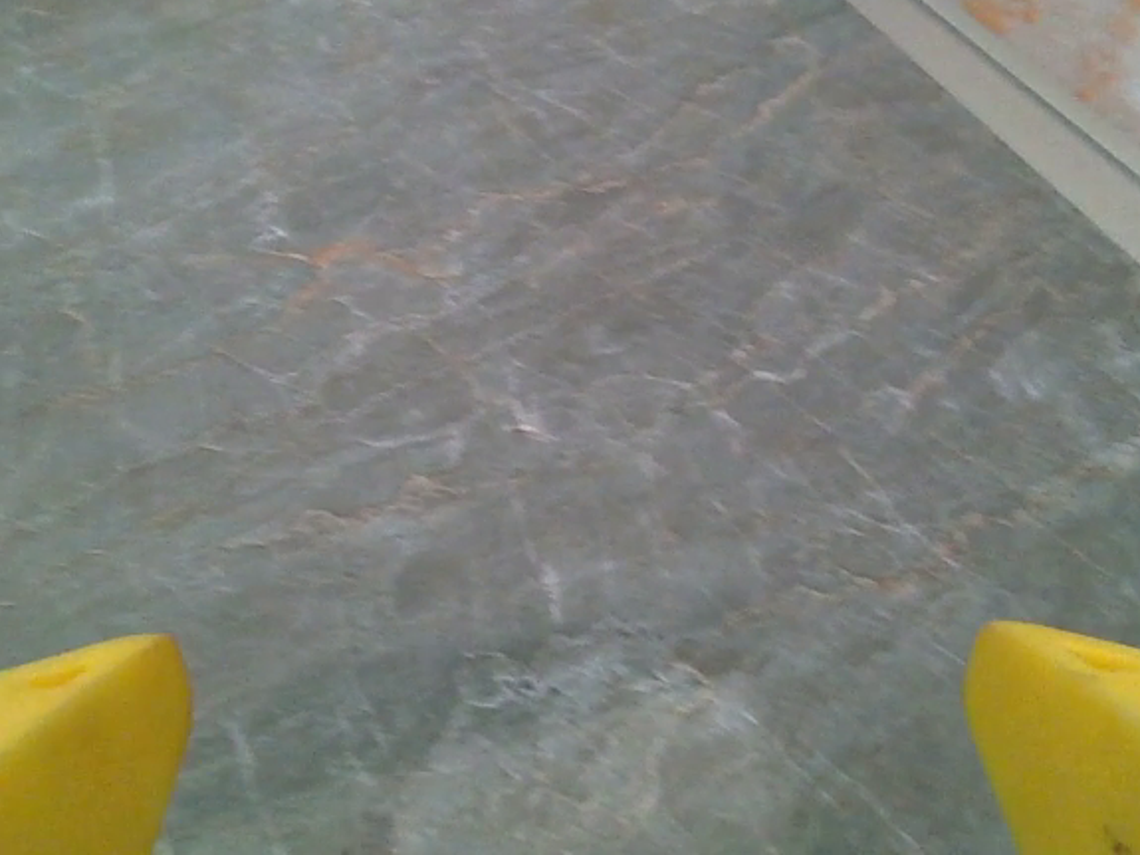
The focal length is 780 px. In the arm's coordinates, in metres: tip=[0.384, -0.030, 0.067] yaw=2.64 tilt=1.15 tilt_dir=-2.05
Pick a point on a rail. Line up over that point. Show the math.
Rail: pixel (1000, 92)
Where the gripper would land: (590, 771)
Gap right in the image ≈ 0.159 m
Gap up in the image ≈ 0.234 m
Image right, in the arm's axes = (cos(yaw), sin(yaw)) = (cos(2.64), sin(2.64)) = (-0.877, 0.481)
Image up, in the arm's axes = (-sin(yaw), cos(yaw)) = (-0.481, -0.877)
Move = gap right × image right + gap up × image up = 0.159 × (-0.877, 0.481) + 0.234 × (-0.481, -0.877) = (-0.252, -0.129) m
New position = tip + move = (0.384, -0.030) + (-0.252, -0.129) = (0.132, -0.159) m
Distance to move = √((-0.252)² + (-0.129)²) = 0.283 m
Lined up before the move (within 0.02 m)? 0.283 ≥ 0.02, so no
